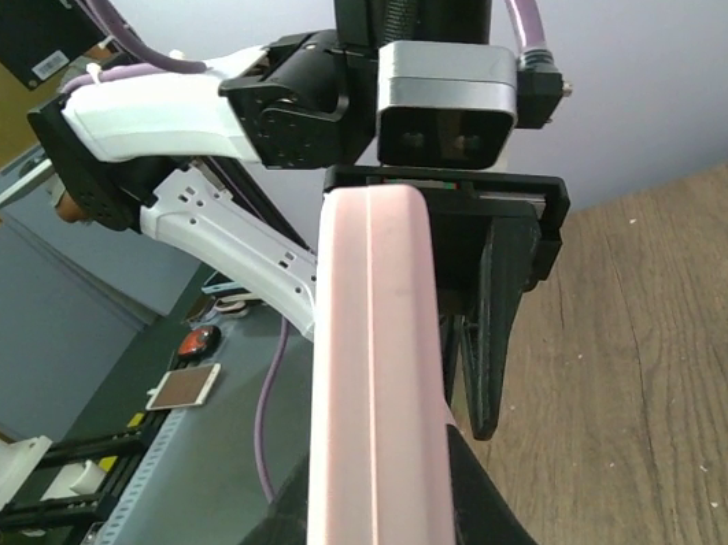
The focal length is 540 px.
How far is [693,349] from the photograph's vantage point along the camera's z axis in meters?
0.433

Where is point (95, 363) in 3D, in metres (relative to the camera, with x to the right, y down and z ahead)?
(-1.632, 0.555, 3.327)

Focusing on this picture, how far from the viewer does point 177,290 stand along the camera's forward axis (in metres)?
3.714

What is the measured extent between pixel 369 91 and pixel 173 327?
3.300 metres

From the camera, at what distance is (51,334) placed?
3190 millimetres

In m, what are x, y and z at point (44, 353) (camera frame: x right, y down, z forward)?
(-1.826, 0.467, 3.138)

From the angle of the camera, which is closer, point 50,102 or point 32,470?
point 50,102

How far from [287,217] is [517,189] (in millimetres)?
664

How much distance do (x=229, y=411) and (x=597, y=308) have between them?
0.512 meters

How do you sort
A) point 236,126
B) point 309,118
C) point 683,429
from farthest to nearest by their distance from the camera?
point 683,429 > point 236,126 > point 309,118

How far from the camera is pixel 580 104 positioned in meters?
0.631

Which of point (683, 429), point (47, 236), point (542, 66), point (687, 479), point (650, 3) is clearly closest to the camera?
point (542, 66)

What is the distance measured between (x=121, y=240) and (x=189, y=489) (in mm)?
3168

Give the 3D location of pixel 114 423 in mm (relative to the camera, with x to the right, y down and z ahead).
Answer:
(-1289, 784, 2829)

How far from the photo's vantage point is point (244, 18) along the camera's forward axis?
656mm

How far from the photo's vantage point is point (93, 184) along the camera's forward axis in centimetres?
43.7

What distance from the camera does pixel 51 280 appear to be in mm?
3266

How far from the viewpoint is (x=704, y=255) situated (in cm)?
49.5

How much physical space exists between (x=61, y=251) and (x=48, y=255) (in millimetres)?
90

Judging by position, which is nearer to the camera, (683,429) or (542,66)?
(542,66)

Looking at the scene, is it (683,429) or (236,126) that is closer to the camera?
(236,126)

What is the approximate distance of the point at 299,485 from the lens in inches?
2.72

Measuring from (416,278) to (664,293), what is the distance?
0.497 meters
